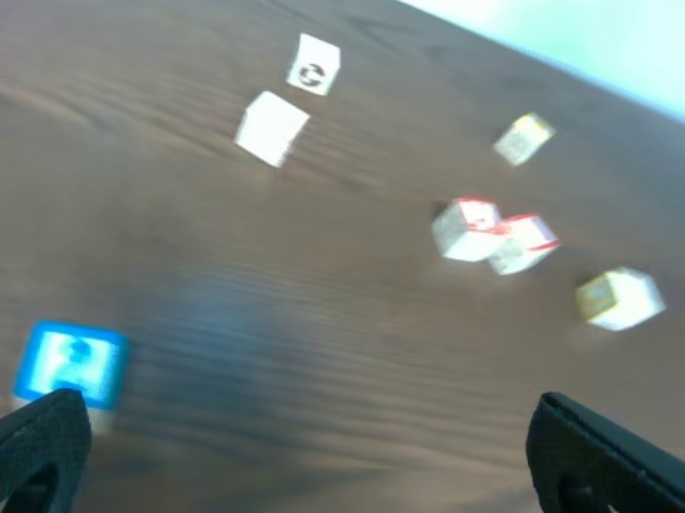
Relative to the jaws, the side-to-side position of the cube at pixel [619, 298] is 22cm to the right.
Measured in the wrist cam image, the block at pixel [273, 120]'s vertical distance from the end effector's aim line is 1cm up.
In the gripper's forward direction, the gap from the tips to the cube at pixel [619, 298] measures 21cm.
In this image, the block at pixel [273, 120] sits on the gripper's left.
As far as I can tell, the block at pixel [273, 120] is 30cm from the camera.
